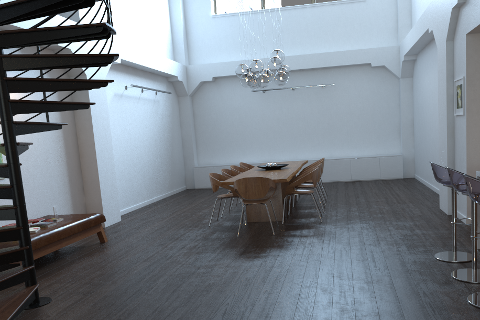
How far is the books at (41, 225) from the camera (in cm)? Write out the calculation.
Edge pixels: (30, 224), (55, 224)
Real size ≈ 32.2 cm
Apparent size = 55 − 30 = 25 px
Focal length ≈ 460 px
Depth = focal length × real size ÷ apparent size = 460 × 32.2 ÷ 25 = 592.5 cm
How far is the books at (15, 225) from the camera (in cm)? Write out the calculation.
Edge pixels: (4, 225), (30, 223)
Real size ≈ 33.6 cm
Apparent size = √((30 − 4)² + (225 − 223)²) = 26 px
Depth = focal length × real size ÷ apparent size = 460 × 33.6 ÷ 26 = 594.5 cm
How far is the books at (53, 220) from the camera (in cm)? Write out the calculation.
Edge pixels: (40, 221), (63, 219)
Real size ≈ 30.6 cm
Apparent size = √((63 − 40)² + (221 − 219)²) = 23 px
Depth = focal length × real size ÷ apparent size = 460 × 30.6 ÷ 23 = 612.0 cm
